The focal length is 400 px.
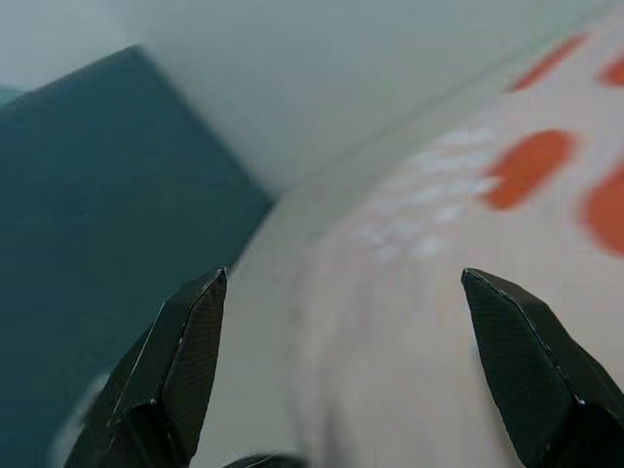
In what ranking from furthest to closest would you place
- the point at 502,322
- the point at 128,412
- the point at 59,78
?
the point at 59,78 → the point at 502,322 → the point at 128,412

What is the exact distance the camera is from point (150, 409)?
0.066 m

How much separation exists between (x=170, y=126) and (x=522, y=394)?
3.038ft

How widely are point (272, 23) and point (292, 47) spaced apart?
0.207 feet

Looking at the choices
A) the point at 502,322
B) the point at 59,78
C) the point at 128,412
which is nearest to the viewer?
the point at 128,412

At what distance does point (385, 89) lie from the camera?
87.5cm

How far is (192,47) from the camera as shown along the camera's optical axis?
92.9cm

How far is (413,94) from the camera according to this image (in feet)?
2.857

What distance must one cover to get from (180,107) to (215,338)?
0.919 m

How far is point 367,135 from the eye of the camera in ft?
3.094

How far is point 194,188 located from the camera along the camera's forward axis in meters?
0.876

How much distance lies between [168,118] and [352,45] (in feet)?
1.458

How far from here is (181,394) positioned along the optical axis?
74 mm

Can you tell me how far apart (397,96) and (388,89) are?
0.084 feet

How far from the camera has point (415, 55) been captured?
2.730ft

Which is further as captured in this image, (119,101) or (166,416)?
(119,101)

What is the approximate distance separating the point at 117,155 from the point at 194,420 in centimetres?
84.6

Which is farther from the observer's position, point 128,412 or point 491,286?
point 491,286

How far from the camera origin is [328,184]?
832mm

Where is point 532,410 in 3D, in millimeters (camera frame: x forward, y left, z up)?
(77, -44, -36)

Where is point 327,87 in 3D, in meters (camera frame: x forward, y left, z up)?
(0.900, -0.034, 0.330)

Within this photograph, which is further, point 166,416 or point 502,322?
point 502,322

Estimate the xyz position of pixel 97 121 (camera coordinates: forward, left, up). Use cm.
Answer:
(80.9, 44.9, 22.7)
